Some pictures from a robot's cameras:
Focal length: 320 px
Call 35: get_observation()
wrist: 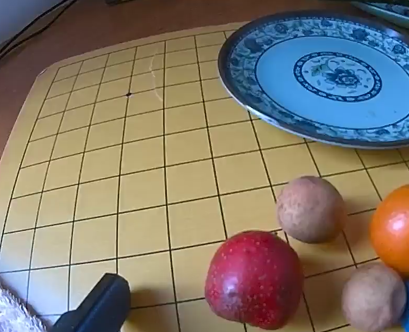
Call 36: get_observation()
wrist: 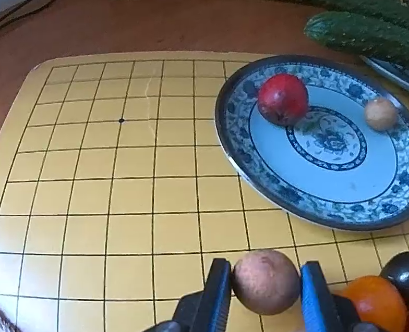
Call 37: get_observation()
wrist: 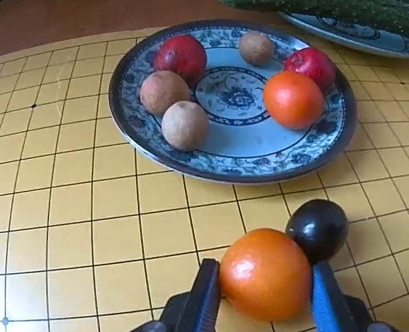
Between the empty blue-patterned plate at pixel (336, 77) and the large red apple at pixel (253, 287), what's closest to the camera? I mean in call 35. The large red apple
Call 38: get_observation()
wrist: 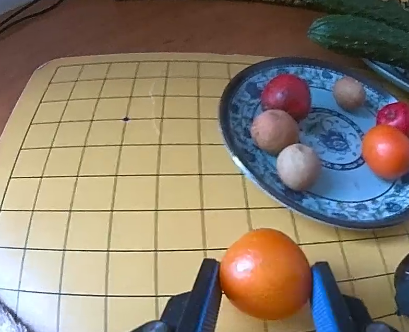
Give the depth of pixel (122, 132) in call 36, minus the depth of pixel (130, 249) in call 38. 4.6 centimetres
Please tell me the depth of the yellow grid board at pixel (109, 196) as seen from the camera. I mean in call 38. 16.5 centimetres
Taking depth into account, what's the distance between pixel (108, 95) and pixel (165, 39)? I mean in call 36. 9.0 centimetres
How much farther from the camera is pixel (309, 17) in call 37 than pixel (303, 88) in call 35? 9.6 centimetres
